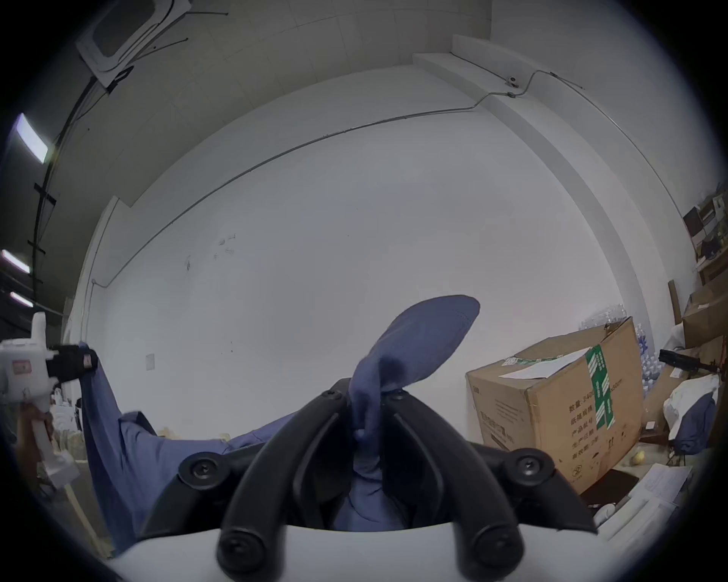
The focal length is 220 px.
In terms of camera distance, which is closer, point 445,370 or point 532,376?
point 532,376

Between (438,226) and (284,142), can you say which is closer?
(438,226)

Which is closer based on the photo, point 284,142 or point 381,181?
point 381,181

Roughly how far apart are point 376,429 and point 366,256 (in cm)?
122.7

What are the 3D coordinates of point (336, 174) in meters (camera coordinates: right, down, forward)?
(-0.216, -0.929, 1.557)

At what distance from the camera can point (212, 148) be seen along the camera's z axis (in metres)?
2.342

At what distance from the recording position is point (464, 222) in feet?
4.003

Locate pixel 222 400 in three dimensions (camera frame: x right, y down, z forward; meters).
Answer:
(-0.981, 0.756, 1.164)

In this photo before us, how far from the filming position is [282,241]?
56.91 inches

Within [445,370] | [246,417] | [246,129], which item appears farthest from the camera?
[246,129]

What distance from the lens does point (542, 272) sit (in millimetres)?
1022

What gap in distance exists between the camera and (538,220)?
3.647ft

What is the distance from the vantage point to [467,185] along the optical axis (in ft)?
4.262

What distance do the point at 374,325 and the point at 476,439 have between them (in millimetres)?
852

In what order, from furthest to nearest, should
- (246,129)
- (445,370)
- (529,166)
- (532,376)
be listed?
(246,129) > (529,166) > (445,370) > (532,376)

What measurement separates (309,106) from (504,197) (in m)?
2.525

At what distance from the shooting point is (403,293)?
1.171 m

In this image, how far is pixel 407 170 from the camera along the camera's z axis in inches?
56.38

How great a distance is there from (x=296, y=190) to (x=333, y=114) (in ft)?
3.891

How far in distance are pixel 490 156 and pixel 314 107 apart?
7.055ft

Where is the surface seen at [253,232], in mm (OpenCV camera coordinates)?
(-873, -465, 1539)

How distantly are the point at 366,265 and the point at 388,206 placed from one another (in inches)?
17.80

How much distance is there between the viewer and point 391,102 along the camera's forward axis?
1.792 m
